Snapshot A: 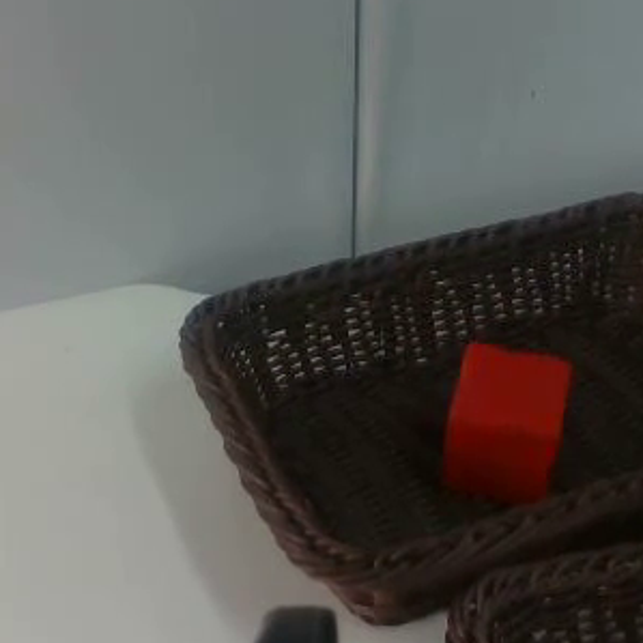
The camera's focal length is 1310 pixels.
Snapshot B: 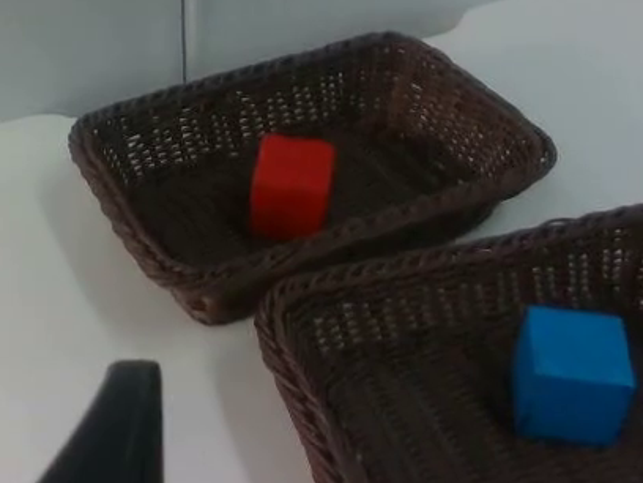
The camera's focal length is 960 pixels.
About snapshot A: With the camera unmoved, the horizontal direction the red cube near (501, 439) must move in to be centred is left.
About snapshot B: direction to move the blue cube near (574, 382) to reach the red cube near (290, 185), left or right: left
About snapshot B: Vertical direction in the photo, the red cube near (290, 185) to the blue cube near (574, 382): down.
